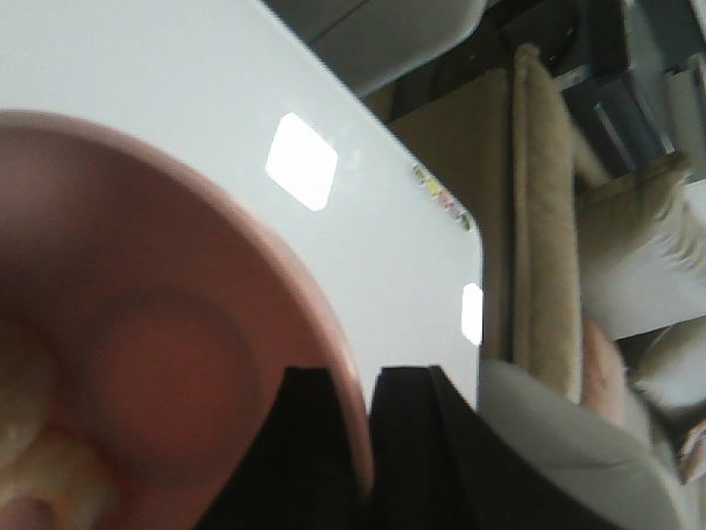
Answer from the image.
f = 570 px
[request] Checking: how far is the spot at pixel (379, 64) from my camera right now? [cm] Roughly is fine.
[reply] 99 cm.
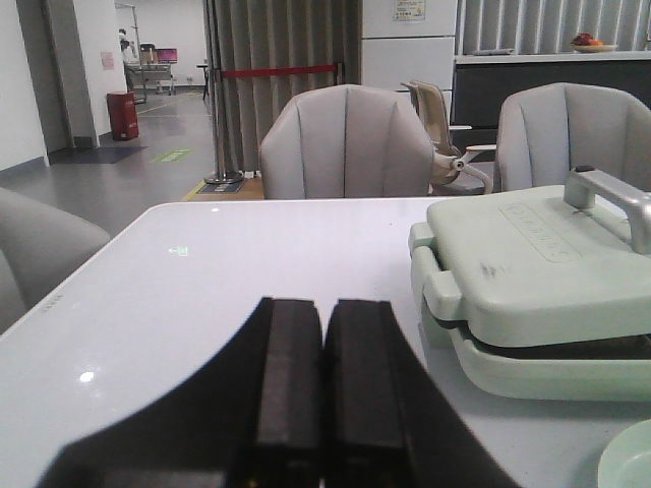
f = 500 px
[request] Checking: how far is the spot at pixel (588, 149) from my camera right now? [cm] Roughly is fine.
[reply] 133 cm.
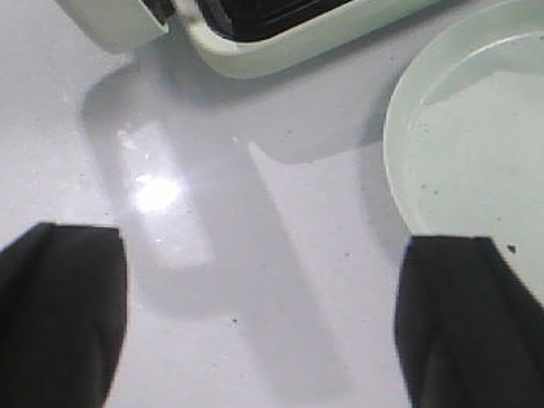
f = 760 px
[request] Checking: how far is the spot at pixel (201, 71) from my camera right now? [cm] Roughly is fine.
[reply] 44 cm.
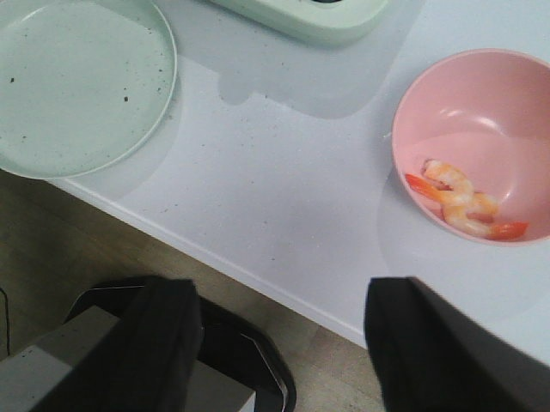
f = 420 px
[request] Checking: how far is the spot at pixel (70, 283) from my camera right now? [cm] Roughly is fine.
[reply] 112 cm.
